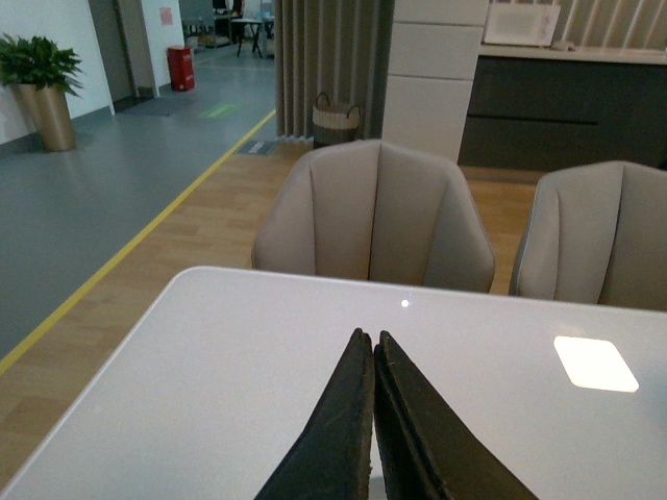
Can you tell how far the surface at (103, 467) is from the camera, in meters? 0.44 meters
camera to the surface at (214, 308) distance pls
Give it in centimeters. 67 centimeters
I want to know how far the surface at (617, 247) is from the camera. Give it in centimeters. 82 centimeters
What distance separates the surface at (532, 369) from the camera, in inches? 22 inches
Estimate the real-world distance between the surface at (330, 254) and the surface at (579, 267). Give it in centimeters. 49 centimeters
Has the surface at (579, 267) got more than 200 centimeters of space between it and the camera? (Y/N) N
